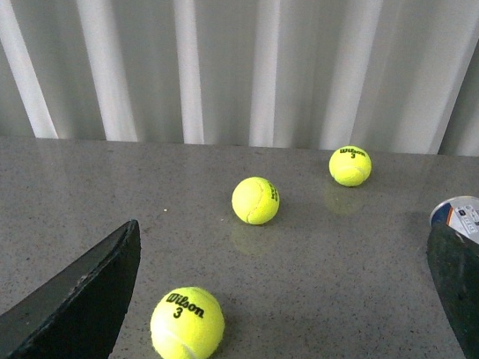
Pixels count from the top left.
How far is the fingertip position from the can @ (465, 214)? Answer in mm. 387 millimeters, roughly.
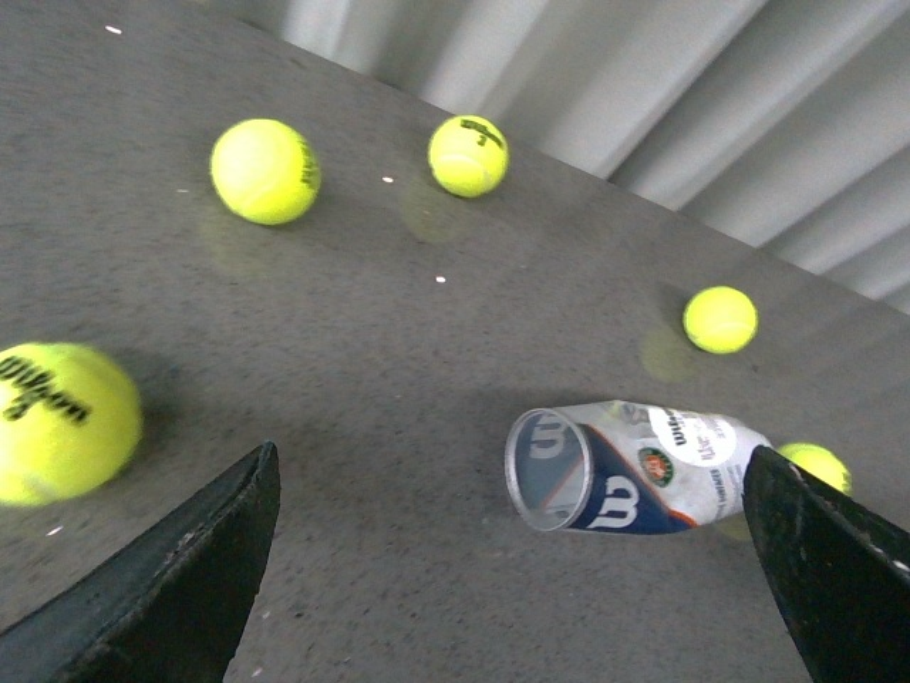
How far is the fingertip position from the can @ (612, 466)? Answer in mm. 229 millimeters, roughly.
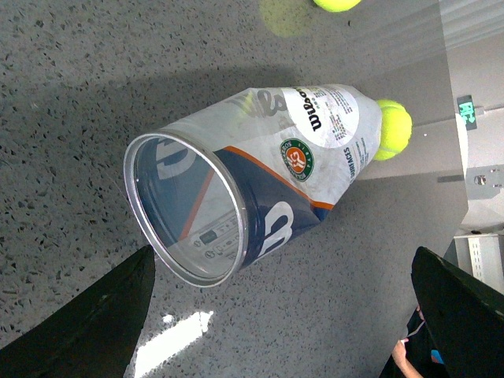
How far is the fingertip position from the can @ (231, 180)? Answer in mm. 39 millimeters, roughly.
